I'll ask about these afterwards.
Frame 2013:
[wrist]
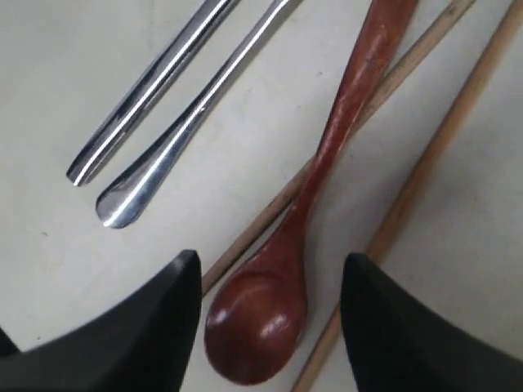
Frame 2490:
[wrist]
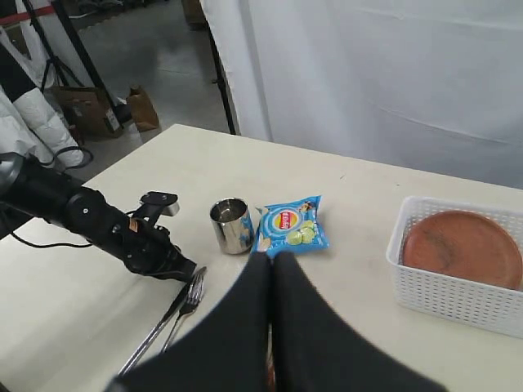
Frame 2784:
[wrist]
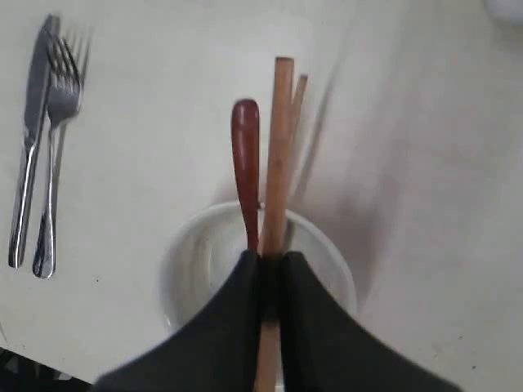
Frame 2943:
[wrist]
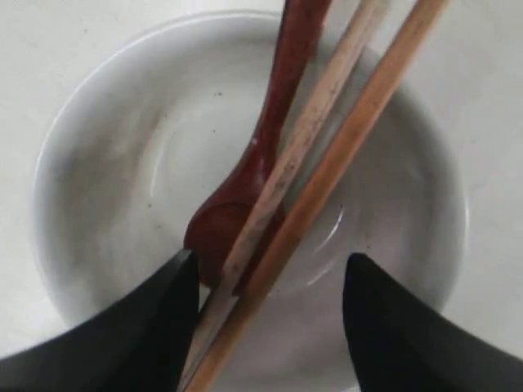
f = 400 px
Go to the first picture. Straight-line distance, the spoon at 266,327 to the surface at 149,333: 3.7 in.
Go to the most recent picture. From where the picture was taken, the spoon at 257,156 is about 4.9 in away.
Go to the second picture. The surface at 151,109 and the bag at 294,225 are 97.1 in apart.
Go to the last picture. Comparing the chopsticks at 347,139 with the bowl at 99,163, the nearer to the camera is the chopsticks.
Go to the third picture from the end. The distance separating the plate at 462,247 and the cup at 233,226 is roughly 13.5 in.
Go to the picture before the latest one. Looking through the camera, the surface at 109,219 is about 12.5 in away.
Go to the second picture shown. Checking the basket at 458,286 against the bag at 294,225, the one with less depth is the basket.
